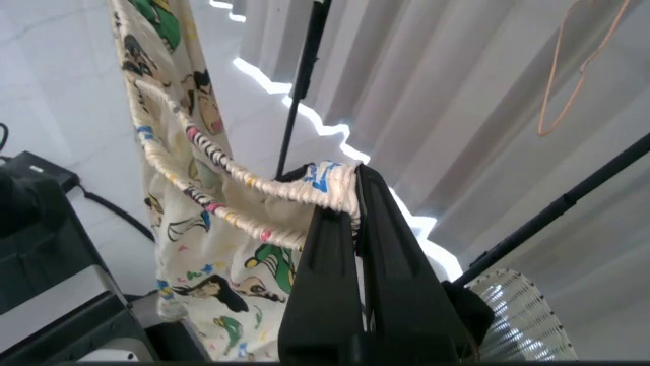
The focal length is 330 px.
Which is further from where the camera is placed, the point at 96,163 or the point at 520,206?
the point at 96,163

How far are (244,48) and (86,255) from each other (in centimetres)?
153.8

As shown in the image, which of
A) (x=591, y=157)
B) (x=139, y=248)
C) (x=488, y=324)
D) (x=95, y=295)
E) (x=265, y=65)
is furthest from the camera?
(x=265, y=65)

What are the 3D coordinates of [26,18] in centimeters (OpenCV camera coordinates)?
(-148.7, -82.1, 164.0)

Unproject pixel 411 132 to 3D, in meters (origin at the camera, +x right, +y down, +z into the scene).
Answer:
(0.343, -0.184, 1.238)

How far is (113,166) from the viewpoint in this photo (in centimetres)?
125.2

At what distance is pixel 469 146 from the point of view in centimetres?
108.6

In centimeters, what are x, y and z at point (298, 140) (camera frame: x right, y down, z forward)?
(-10.9, -19.5, 157.9)

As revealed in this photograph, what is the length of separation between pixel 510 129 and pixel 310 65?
0.631 metres

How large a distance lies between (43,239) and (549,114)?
1.144m

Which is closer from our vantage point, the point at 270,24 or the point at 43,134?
the point at 43,134

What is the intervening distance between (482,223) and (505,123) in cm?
34.8

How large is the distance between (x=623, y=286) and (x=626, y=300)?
0.044 m

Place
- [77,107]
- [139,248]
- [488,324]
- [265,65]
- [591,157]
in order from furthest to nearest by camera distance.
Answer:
[265,65] → [77,107] → [139,248] → [591,157] → [488,324]

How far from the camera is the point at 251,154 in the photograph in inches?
57.81

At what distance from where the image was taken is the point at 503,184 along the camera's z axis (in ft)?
3.356

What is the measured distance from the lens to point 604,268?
88.4 centimetres

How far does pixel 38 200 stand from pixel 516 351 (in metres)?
1.108

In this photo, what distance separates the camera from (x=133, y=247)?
106.7 cm

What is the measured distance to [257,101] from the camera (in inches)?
65.87

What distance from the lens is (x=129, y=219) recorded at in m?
1.126

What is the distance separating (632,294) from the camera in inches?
33.68

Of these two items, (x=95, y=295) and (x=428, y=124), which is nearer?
(x=95, y=295)
